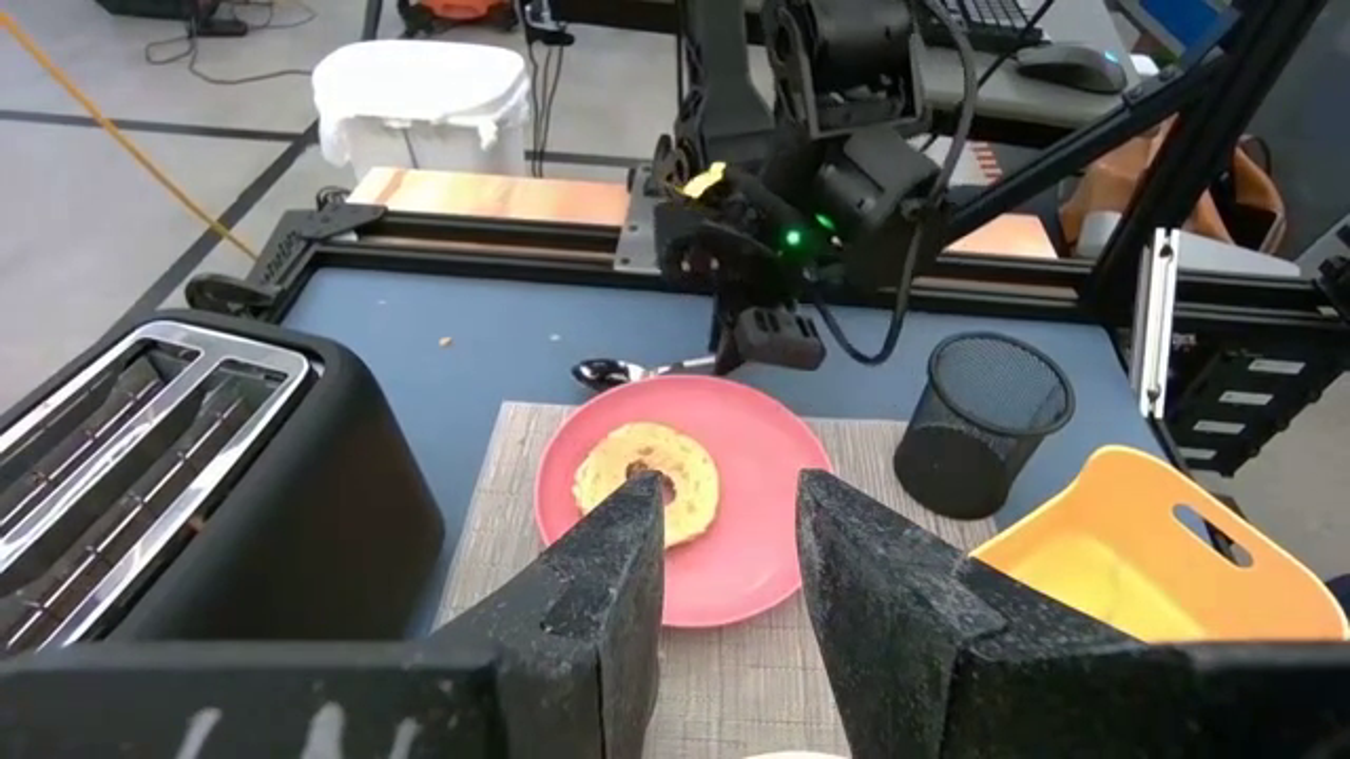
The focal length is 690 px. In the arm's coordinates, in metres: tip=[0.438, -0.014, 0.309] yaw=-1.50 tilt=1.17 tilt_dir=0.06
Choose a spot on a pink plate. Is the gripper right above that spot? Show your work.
Pink plate: pixel (733, 576)
Spot straight below the gripper: below the picture
Gap right in the picture ≈ 0.030 m
Gap up in the picture ≈ 0.167 m
Picture right, in the arm's axes = (cos(yaw), sin(yaw)) = (cos(-1.50), sin(-1.50)) = (0.071, -0.997)
Picture up, in the arm's axes = (-sin(yaw), cos(yaw)) = (0.997, 0.071)
Move = gap right * picture right + gap up * picture up = 0.030 * (0.071, -0.997) + 0.167 * (0.997, 0.071) = (0.169, -0.018) m
Goal = tip + move = (0.438, -0.014) + (0.169, -0.018) = (0.607, -0.032) m
Distance to move = sqrt(0.169^2 + (-0.018)^2) = 0.170 m
Lined up (within 0.02 m)? 0.170 >= 0.02, so no
